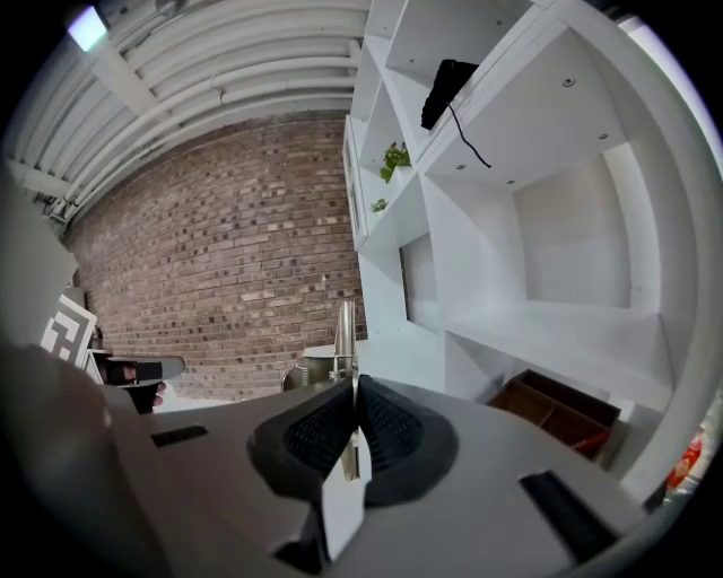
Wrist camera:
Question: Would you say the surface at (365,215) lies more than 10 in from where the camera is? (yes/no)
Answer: yes

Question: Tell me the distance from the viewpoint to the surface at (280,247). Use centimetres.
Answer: 96.7 cm

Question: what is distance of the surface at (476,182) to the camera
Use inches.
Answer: 9.1 in

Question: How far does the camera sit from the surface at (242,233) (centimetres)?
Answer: 91.8 cm

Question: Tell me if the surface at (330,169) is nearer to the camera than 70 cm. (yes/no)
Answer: no

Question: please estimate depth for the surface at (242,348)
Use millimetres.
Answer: 952 mm

